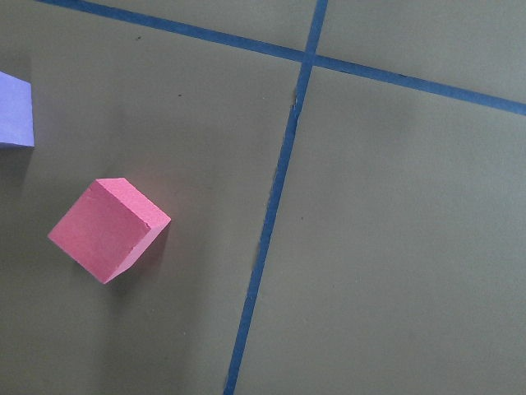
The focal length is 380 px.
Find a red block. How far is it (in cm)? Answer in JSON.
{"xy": [109, 230], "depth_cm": 30.2}
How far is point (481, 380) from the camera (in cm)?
36.7
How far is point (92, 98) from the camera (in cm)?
35.6
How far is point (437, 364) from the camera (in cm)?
36.6
